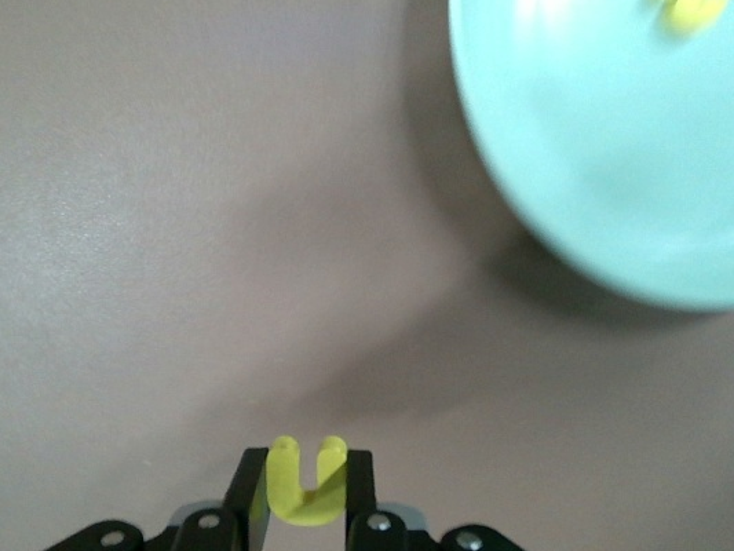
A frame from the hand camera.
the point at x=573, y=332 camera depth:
8.5 inches
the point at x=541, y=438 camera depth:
8.7 inches
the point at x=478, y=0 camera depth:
7.0 inches
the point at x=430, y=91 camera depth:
7.7 inches
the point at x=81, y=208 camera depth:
7.3 inches
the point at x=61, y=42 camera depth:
7.0 inches
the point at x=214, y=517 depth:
4.6 inches
